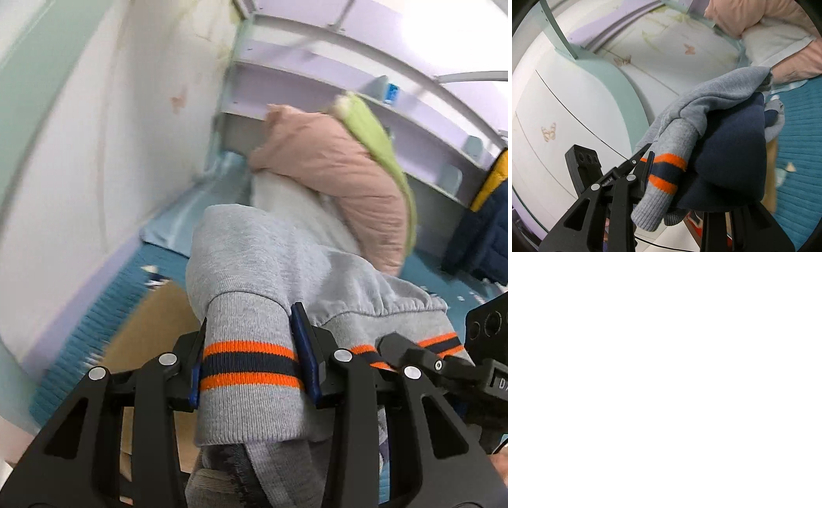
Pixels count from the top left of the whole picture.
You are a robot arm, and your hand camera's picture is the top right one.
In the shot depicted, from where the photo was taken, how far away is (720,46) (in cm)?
70.2

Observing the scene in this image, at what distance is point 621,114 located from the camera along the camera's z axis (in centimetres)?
50.6

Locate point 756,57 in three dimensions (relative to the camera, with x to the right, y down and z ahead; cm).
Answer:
(34.1, -26.3, 29.7)

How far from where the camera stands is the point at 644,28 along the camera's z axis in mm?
588

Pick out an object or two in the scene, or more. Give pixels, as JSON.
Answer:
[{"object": "teal quilted bed cover", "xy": [799, 155]}]

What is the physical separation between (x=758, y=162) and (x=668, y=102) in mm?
560

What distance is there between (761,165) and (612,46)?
80.8cm

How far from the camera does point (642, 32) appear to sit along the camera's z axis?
584 mm

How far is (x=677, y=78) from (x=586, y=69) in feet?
1.650

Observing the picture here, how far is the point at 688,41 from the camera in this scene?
646mm

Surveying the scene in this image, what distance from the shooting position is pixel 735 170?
0.230 ft

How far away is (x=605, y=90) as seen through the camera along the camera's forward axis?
49.6 centimetres

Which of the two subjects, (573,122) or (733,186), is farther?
(573,122)

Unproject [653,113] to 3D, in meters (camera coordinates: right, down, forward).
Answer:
(-0.062, -0.069, 0.583)

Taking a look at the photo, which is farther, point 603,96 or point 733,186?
point 603,96

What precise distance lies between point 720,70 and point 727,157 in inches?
31.13

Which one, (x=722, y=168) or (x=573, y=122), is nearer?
(x=722, y=168)

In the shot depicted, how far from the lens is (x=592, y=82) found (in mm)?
510
